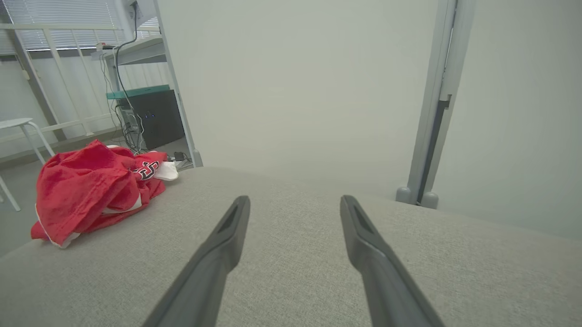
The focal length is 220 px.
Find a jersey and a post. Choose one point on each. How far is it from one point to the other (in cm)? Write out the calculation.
Jersey: at (90, 190), depth ≈ 32.8 cm
Post: at (432, 114), depth ≈ 56.7 cm
Gap across the image ≈ 68.6 cm
Depth gap = 56.7 − 32.8 = 23.9 cm
Total distance = √(gap across the image² + depth gap²) = √(68.6² + 23.9²) = 72.6 cm
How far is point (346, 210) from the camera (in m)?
0.098
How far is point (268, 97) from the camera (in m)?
0.797
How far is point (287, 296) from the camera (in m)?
0.226
